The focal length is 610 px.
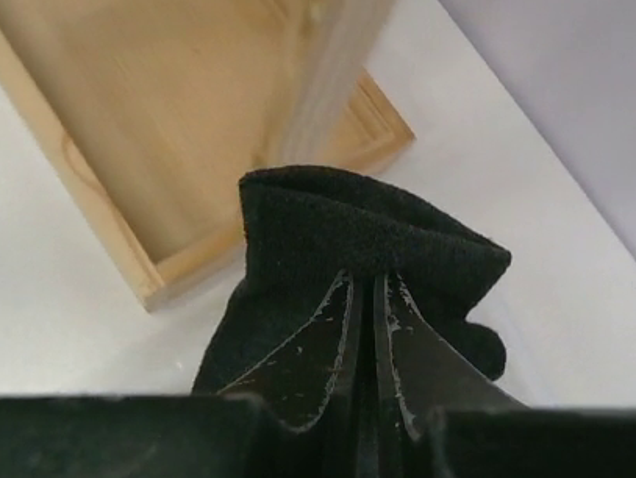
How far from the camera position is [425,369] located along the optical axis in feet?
0.290

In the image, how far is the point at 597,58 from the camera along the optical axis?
0.479m

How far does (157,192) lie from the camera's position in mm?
472

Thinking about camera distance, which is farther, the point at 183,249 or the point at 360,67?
the point at 183,249

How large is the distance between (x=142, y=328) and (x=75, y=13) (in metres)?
0.260

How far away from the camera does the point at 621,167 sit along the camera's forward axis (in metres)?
0.514

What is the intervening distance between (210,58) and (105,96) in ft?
0.291

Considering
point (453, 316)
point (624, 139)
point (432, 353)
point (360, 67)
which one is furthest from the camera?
point (624, 139)

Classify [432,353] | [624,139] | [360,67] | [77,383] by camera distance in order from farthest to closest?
[624,139], [77,383], [360,67], [432,353]

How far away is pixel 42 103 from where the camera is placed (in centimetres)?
42.7

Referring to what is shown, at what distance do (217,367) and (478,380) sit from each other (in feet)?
0.286

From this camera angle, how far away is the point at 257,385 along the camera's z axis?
0.085 meters

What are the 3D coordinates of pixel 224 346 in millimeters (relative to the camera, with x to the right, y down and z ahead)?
(-23, 26, 157)

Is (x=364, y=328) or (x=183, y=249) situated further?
(x=183, y=249)

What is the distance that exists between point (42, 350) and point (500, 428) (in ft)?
1.460

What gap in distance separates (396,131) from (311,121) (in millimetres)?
161

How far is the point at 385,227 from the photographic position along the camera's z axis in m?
0.140

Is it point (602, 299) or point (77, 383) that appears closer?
point (77, 383)

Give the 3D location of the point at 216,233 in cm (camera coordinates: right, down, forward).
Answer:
(-6.8, -0.4, 42.7)

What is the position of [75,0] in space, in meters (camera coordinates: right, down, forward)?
(-0.195, -0.193, 0.505)

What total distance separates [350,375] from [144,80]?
457 millimetres

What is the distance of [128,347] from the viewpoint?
441 mm

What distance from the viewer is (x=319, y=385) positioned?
0.084 meters
